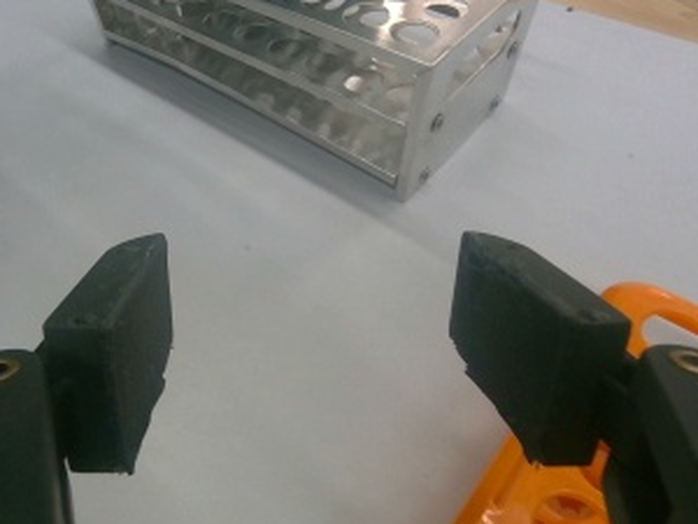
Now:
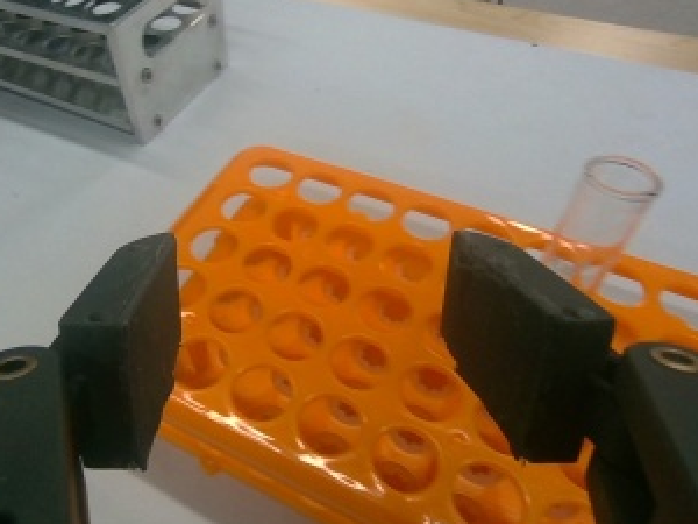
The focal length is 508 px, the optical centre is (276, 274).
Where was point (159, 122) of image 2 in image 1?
[426, 176]
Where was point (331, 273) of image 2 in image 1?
out of view
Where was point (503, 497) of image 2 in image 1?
out of view
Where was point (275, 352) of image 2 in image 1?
out of view
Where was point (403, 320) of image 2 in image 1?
out of view
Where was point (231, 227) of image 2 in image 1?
hidden
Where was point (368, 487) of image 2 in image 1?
out of view
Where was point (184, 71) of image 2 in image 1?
[467, 112]
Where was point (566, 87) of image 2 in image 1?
out of view
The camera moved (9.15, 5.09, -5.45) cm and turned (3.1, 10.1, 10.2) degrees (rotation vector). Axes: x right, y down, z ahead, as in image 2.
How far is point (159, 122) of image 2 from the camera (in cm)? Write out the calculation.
Match in image 1: (426, 176)
Lens distortion: small
With the camera's turn undone = (426, 176) rotated by (-3.1, -10.1, -10.2) degrees = (316, 191)
Shift in x = 316 − 159 = 157 px
Pixels from centre = 316 − 276 = 40 px
Depth = (focal length × move right − pixels from centre × move ahead) ÷ shift = (508 × 9.15 − 40 × (-5.45)) ÷ 157 = (4648.2 − (-218)) ÷ 157 = 4866.2 ÷ 157 = 31.0 cm
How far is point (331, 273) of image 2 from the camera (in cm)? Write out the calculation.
Match in image 1: out of view, so can't triangulate
Estimated depth ≈ 18.0 cm
